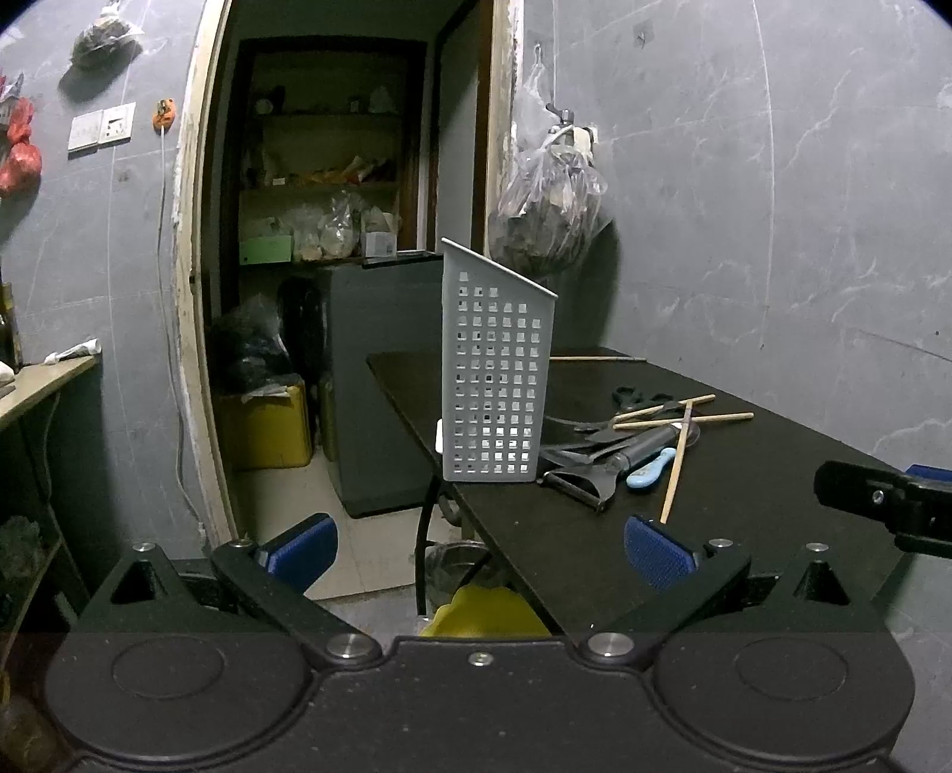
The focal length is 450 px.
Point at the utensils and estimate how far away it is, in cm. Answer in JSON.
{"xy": [632, 449], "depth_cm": 36.7}
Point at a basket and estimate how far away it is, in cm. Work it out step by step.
Pixel: (497, 380)
Endpoints: (441, 360), (549, 362)
Size in pixels = sqrt((549 - 441)^2 + (362 - 360)^2) = 108 px
Physical size ≈ 7.6 cm
Distance from the camera = focal length * physical size / size in pixels = 450 * 7.6 / 108 = 31.7 cm
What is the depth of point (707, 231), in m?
0.614
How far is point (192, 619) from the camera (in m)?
0.058
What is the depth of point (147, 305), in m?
0.740
